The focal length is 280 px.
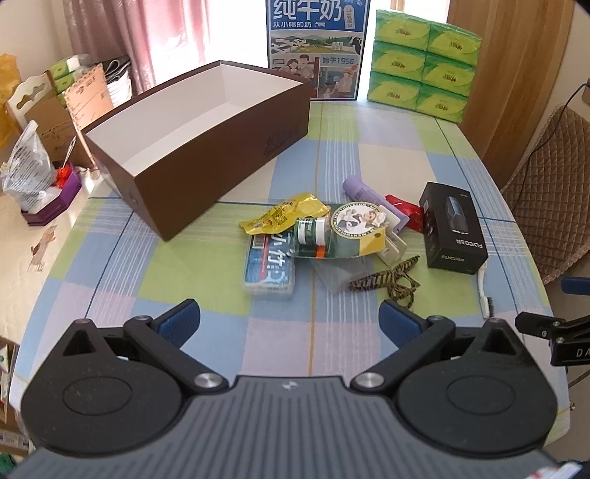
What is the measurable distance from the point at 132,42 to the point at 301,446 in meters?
1.617

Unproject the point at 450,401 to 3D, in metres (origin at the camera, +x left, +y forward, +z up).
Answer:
(-0.036, 0.046, -0.038)

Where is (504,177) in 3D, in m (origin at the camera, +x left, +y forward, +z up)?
(-0.856, 0.837, 0.232)

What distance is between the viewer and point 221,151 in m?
0.339

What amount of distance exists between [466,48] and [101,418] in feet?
2.489

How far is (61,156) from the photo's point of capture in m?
0.798

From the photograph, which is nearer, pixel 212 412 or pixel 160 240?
pixel 212 412

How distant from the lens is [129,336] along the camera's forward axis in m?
0.076

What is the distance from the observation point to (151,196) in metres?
0.285

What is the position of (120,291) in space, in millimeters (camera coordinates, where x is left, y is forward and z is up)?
(216, 297, -72)

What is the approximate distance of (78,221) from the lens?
36.4cm

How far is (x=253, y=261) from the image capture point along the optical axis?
29.7cm

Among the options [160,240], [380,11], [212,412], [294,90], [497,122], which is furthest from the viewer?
[497,122]

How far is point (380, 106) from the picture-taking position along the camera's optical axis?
0.600 m

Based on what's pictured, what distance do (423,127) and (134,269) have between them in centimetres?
63.9

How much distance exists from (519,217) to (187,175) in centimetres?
100.8

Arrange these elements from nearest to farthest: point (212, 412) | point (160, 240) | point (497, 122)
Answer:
1. point (212, 412)
2. point (160, 240)
3. point (497, 122)

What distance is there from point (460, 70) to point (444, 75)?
46mm

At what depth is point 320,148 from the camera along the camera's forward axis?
478 mm

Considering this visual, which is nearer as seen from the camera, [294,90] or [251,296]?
[251,296]

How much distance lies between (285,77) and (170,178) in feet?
0.971

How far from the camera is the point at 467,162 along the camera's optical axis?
0.481 metres

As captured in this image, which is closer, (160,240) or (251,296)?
(251,296)
